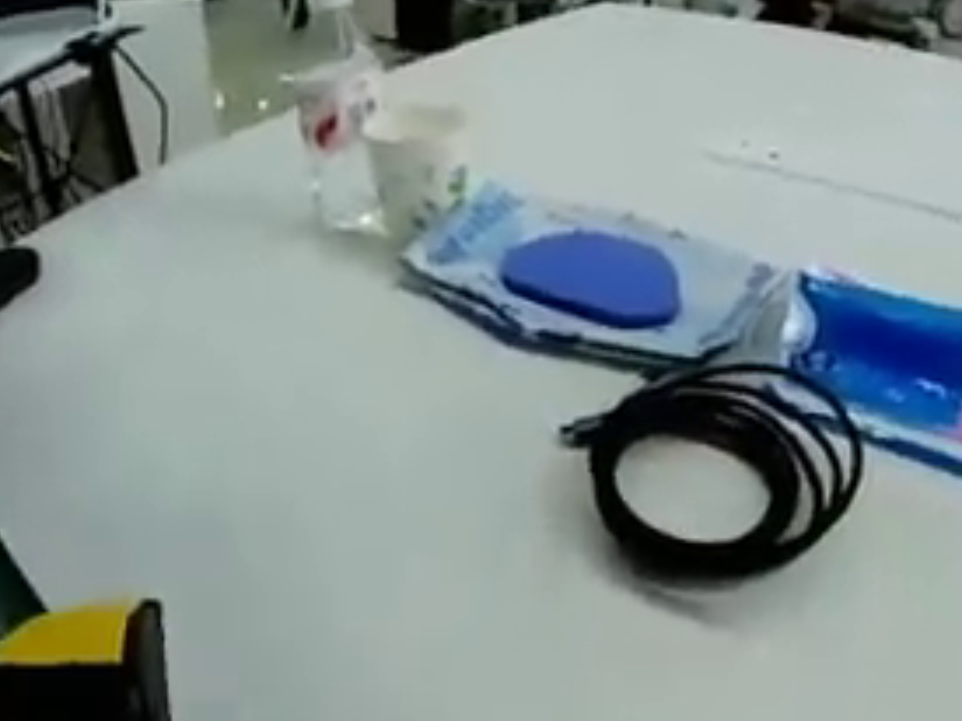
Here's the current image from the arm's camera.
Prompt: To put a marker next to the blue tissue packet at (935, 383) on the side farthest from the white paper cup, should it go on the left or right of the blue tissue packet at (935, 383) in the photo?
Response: Right.

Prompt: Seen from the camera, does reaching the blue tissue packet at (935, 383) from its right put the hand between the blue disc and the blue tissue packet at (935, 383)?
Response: No.

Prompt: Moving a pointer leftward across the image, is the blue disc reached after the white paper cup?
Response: No.

